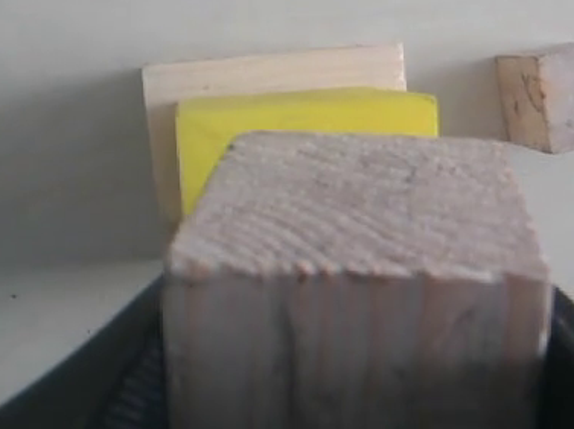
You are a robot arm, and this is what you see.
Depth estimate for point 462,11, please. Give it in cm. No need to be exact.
31
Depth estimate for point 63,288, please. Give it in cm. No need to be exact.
31
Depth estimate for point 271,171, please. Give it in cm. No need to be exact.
11
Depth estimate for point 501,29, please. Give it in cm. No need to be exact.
31
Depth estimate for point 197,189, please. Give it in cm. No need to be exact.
17
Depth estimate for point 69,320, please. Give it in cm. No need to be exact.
31
